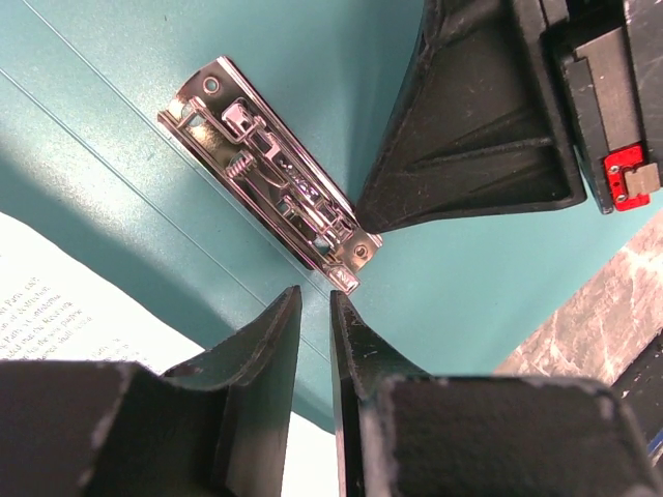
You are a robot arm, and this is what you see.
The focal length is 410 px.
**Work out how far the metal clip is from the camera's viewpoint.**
It's roughly 14.5cm from the lens.

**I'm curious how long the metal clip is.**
Maybe 9.9cm.

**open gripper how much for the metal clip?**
About 3.1cm across.

